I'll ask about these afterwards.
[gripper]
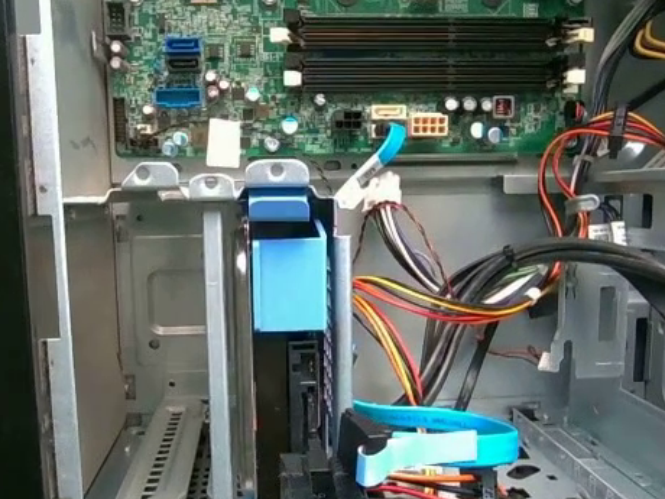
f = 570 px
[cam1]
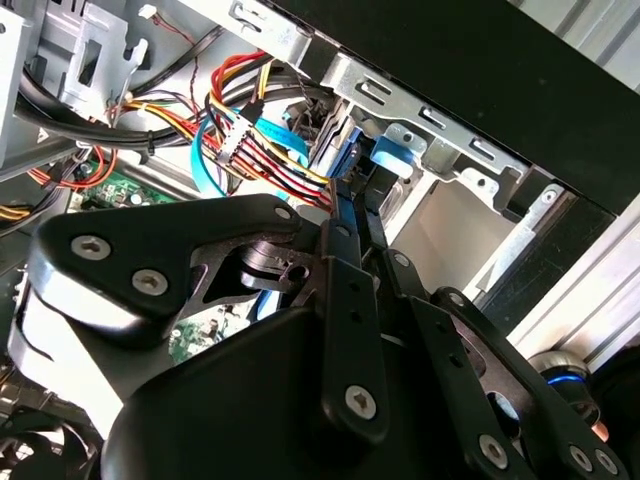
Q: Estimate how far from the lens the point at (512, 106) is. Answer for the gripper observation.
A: approximately 12.1 in
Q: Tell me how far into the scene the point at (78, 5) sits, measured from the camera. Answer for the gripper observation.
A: approximately 9.7 in
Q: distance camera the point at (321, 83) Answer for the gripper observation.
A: approximately 11.6 in
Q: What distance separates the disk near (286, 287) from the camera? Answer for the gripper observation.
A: approximately 6.4 in
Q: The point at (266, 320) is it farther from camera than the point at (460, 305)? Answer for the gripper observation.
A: no
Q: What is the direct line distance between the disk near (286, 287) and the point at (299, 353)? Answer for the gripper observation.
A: approximately 0.8 in
